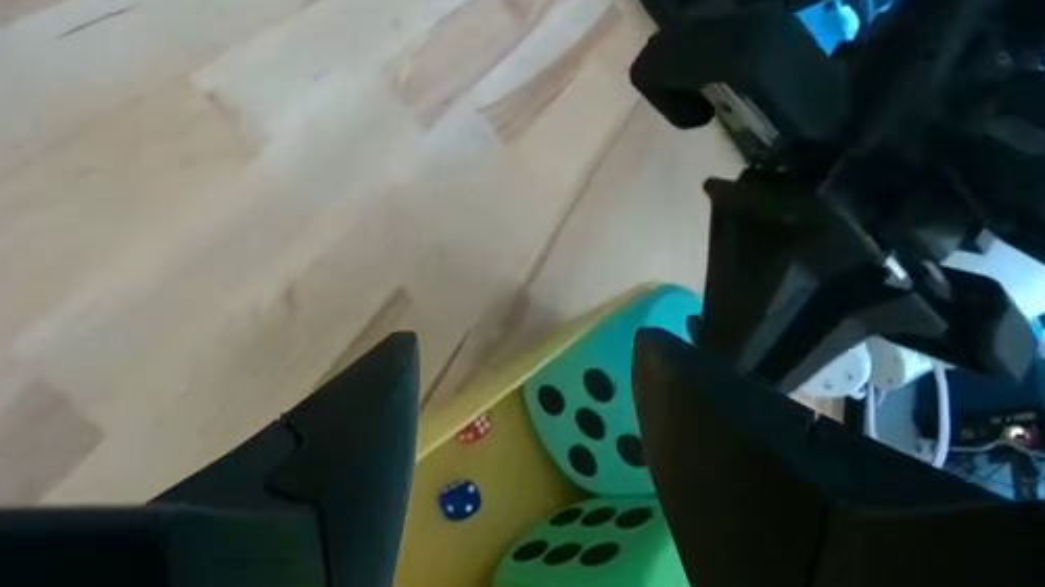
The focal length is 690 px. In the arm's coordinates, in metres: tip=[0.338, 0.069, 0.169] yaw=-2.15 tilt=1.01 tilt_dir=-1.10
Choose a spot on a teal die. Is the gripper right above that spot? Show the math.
Teal die: at (579, 395)
Spot straight below the gripper: (177, 494)
Error right in the picture: about 0.161 m
Error up in the picture: about 0.055 m
Picture right, in the arm's axes = (cos(yaw), sin(yaw)) = (cos(-2.15), sin(-2.15)) = (-0.547, -0.837)
Picture up, in the arm's axes = (-sin(yaw), cos(yaw)) = (0.837, -0.547)
Move = error right * picture right + error up * picture up = 0.161 * (-0.547, -0.837) + 0.055 * (0.837, -0.547) = (-0.042, -0.165) m
New position = tip + move = (0.338, 0.069) + (-0.042, -0.165) = (0.296, -0.096) m
Distance to move = sqrt((-0.042)^2 + (-0.165)^2) = 0.170 m
Lined up (within 0.02 m)? 0.170 >= 0.02, so no
